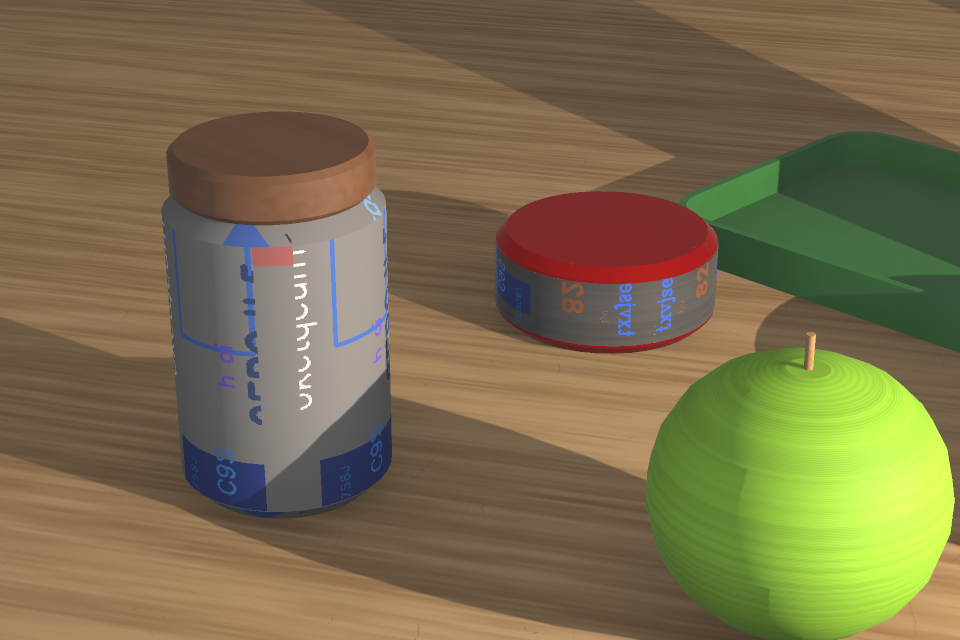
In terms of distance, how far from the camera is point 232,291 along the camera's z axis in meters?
0.527

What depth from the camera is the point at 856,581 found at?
466 millimetres

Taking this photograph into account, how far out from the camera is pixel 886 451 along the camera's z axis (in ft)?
1.534

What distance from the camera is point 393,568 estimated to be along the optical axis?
53.9cm

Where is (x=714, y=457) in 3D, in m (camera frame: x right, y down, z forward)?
(0.061, 0.036, 0.473)

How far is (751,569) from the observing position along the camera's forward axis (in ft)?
1.538

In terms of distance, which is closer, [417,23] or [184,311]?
[184,311]

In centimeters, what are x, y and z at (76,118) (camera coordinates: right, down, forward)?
(-20.5, -10.2, 91.8)

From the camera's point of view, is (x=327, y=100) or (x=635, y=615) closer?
(x=635, y=615)

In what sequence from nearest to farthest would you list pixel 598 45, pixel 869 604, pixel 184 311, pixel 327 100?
pixel 869 604 → pixel 184 311 → pixel 327 100 → pixel 598 45

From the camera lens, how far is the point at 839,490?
0.461 m

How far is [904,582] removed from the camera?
0.475m

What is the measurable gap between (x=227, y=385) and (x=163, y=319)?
165mm

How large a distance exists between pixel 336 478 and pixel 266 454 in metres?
0.024

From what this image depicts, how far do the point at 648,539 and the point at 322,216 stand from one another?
0.461 ft

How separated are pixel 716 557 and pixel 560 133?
451 mm

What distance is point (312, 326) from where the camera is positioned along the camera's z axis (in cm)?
53.3
